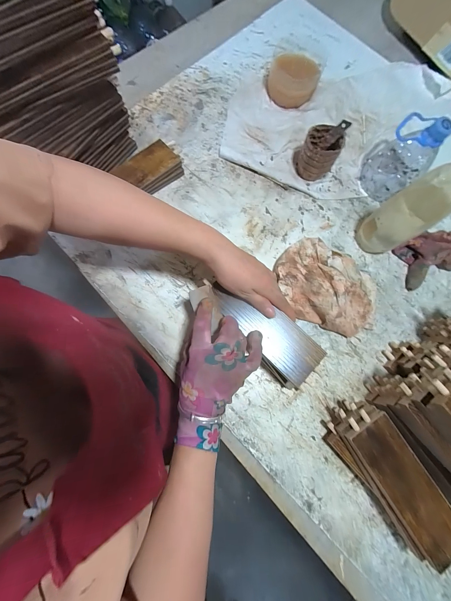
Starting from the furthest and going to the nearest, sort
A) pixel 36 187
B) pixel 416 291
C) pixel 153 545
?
pixel 416 291, pixel 153 545, pixel 36 187

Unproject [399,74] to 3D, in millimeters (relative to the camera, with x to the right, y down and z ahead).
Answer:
(390, -506, 521)

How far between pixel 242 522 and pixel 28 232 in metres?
1.59

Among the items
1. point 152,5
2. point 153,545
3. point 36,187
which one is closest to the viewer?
point 36,187

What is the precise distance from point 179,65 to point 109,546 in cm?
81.1

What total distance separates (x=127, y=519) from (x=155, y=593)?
0.12 meters

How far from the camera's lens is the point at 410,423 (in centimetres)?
32.8

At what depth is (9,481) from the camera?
0.14 metres

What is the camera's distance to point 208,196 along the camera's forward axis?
18.37 inches

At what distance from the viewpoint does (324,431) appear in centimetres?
37.7

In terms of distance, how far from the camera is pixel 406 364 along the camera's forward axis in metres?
0.38

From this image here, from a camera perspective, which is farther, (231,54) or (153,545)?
(231,54)

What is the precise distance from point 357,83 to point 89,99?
56.4 cm

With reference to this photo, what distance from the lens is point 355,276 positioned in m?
0.39

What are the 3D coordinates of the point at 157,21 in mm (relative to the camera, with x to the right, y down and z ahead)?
(-313, -1277, 1066)

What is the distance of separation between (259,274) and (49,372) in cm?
24.6

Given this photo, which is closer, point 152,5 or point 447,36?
point 447,36

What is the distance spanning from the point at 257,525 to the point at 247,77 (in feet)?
5.81

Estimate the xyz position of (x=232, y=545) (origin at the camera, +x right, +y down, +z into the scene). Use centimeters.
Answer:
(3.3, 121.2, 115.3)

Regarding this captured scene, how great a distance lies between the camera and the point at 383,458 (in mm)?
322

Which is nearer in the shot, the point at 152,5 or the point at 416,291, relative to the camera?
the point at 416,291

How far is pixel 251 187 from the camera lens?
0.47 m

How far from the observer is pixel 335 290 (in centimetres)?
37.9
